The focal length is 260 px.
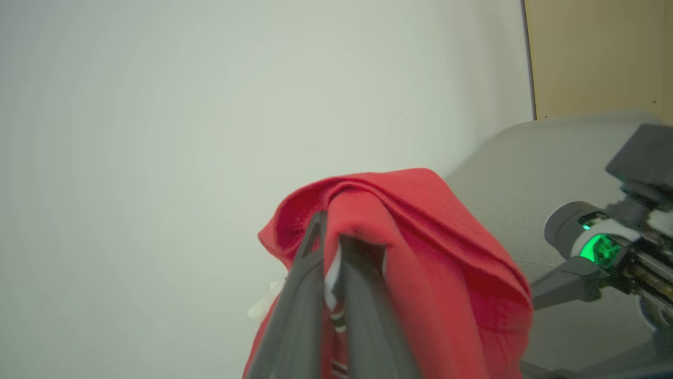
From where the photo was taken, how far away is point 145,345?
40.7 centimetres

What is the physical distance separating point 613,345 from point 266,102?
691mm

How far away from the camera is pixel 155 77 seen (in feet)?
1.32

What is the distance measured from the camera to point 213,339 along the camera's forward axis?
0.47 metres

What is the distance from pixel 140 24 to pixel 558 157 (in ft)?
3.25

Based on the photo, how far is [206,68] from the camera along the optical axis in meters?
0.45

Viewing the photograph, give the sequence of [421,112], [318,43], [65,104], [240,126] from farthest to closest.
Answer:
1. [421,112]
2. [318,43]
3. [240,126]
4. [65,104]

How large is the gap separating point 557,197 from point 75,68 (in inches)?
34.16

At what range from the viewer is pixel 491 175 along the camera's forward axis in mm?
745

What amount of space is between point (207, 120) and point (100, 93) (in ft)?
0.49

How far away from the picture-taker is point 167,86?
0.41 metres

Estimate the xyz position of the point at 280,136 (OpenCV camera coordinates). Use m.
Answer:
(-0.113, -0.098, 0.538)

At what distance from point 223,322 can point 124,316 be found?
159 mm

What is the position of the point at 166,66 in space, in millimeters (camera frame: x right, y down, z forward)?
(-273, -191, 411)

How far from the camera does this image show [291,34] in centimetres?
53.8

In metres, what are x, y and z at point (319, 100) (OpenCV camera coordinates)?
(-0.035, -0.191, 0.592)

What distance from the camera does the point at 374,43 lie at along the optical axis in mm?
684

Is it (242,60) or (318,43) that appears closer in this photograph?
(242,60)

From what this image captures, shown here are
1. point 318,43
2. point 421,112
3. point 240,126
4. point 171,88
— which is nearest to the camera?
point 171,88

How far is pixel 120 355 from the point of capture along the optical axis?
38.6cm

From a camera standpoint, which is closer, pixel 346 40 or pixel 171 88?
pixel 171 88

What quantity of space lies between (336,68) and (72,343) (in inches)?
27.16

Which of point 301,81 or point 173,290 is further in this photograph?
point 301,81
